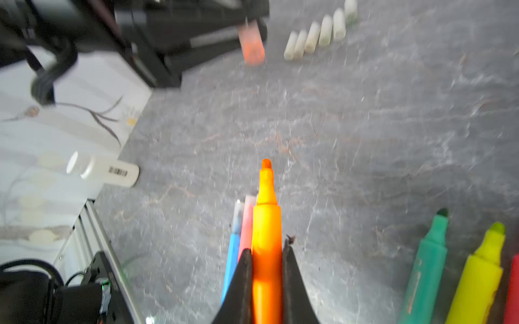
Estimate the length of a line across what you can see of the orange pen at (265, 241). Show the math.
Physical size: about 1.4 cm
Edge pixels: (252, 241), (281, 241)
Size in the image = 281 - 252 = 29 px
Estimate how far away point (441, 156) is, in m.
0.15
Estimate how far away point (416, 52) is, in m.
0.19
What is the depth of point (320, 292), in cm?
16.8
